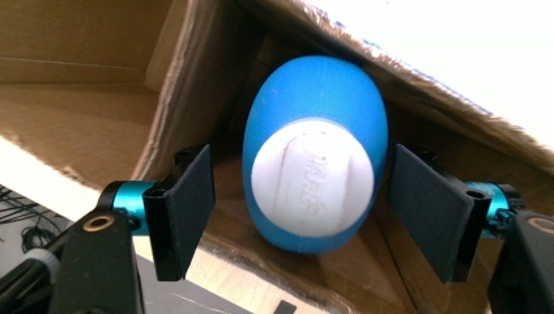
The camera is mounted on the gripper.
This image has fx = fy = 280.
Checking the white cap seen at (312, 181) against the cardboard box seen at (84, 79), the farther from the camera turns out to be the cardboard box.
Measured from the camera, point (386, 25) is 235 mm away.
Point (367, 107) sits 106 mm from the camera.
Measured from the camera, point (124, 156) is 149 mm away.
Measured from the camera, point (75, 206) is 354 mm away.
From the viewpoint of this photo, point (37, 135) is 129 mm away.
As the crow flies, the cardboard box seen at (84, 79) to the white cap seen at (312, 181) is 206 mm.
